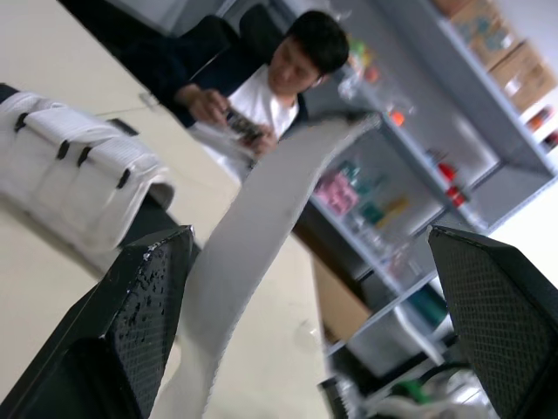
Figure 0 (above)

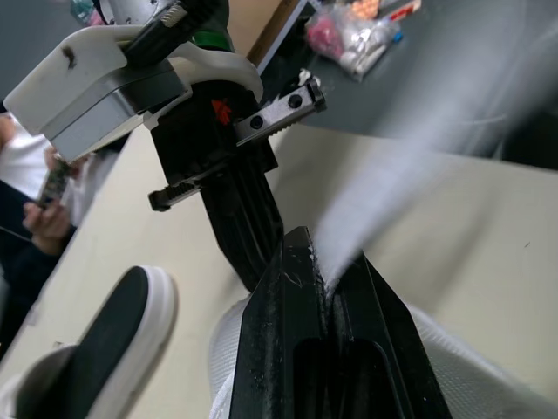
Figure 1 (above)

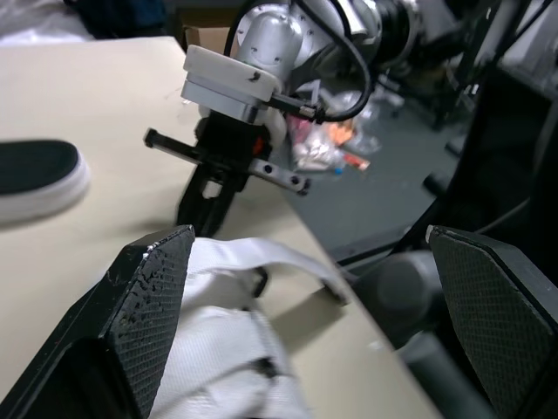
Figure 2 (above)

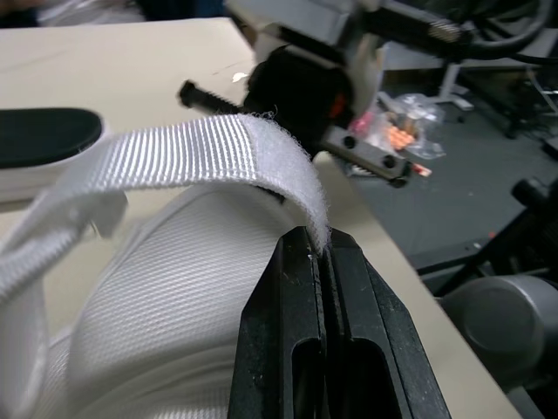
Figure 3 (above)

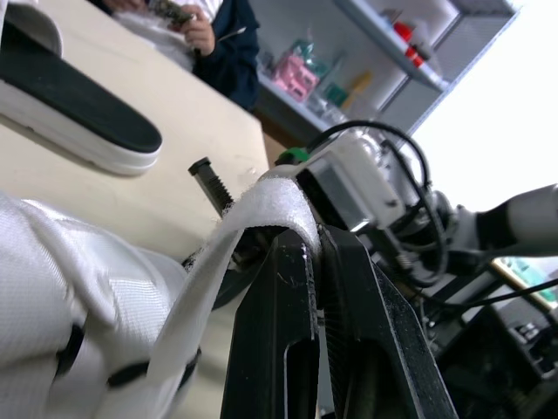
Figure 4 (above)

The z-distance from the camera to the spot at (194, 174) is 21.1 cm.
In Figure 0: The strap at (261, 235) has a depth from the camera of 8.0 cm.
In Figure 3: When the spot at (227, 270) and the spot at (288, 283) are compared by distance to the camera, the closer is the spot at (288, 283).
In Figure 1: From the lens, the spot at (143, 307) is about 26.5 cm away.
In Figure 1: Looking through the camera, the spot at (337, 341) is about 6.2 cm away.
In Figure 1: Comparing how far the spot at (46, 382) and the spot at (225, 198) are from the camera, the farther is the spot at (46, 382).
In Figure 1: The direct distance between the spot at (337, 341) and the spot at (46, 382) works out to 35.2 cm.
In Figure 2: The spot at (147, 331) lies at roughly 6.9 cm from the camera.
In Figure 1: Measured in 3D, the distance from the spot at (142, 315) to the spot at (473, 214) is 23.5 cm.
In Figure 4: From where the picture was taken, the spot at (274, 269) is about 7.0 cm away.
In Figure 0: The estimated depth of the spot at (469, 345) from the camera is 8.2 cm.
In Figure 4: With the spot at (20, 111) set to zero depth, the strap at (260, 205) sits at -15.6 cm.
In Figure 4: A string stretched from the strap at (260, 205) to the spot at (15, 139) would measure 24.2 cm.
